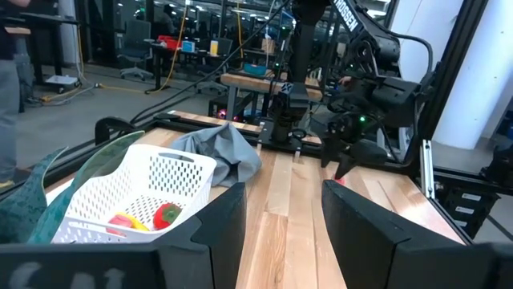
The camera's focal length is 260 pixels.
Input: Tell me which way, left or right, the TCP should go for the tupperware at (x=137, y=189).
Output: left
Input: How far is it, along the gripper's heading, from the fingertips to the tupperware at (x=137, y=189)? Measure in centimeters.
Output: 29.7
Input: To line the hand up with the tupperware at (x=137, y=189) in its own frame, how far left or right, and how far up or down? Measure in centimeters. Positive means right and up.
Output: -22.1, -16.5
